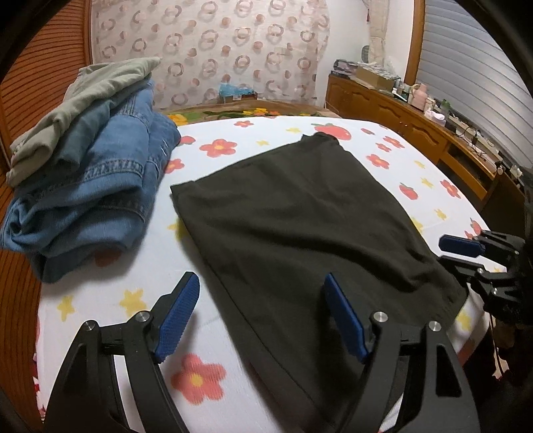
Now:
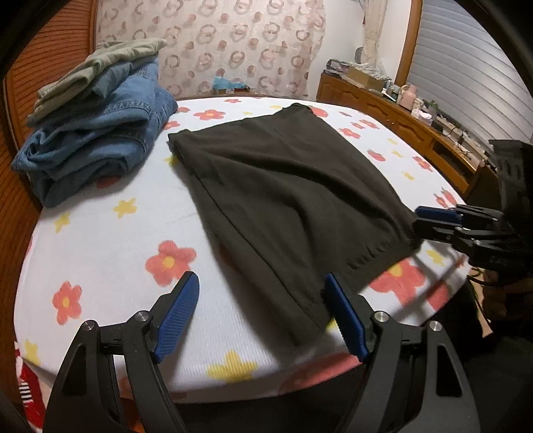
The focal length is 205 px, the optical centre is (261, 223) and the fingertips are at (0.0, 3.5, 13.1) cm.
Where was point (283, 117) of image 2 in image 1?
[306, 150]
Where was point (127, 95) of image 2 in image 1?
[108, 152]
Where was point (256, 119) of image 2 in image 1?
[274, 153]
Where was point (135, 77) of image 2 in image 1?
[119, 119]
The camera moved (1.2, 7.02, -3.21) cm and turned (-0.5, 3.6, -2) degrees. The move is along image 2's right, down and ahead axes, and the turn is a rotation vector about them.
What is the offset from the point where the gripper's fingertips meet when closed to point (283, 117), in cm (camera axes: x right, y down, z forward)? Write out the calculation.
Same point in image 1: (306, 150)
Lens distortion: too large to triangulate
Depth by eye: about 28.5 cm
Right of the camera: about 3.4 cm
Down from the camera: about -16.4 cm
Offset = (right, down, depth) - fingertips = (3.4, -16.4, 28.5) - (0.0, 3.5, 13.1) = (3.4, -19.9, 15.4) cm
Between the fingers? no
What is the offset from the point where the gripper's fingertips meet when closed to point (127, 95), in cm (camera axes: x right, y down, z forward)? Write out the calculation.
Same point in image 1: (108, 152)
Lens distortion: too large to triangulate
Depth by eye: about 14.5 cm
Right of the camera: about -13.8 cm
Down from the camera: about -13.2 cm
Offset = (right, down, depth) - fingertips = (-13.8, -13.2, 14.5) - (0.0, 3.5, 13.1) = (-13.8, -16.7, 1.4) cm
Between the fingers? no
